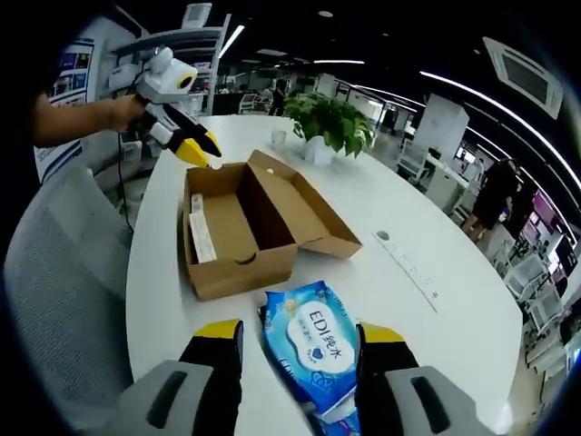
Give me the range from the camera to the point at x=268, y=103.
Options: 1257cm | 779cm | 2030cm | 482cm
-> 482cm
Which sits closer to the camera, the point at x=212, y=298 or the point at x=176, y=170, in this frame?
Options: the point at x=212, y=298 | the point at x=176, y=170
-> the point at x=212, y=298
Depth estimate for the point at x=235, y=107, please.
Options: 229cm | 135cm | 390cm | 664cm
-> 229cm
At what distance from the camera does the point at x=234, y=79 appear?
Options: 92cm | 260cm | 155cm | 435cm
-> 435cm
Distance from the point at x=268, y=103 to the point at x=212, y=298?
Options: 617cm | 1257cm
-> 617cm
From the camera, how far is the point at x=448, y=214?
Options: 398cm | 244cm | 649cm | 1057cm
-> 244cm
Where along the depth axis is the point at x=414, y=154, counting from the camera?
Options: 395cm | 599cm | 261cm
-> 261cm
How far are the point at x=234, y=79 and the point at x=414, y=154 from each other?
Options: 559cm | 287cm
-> 559cm
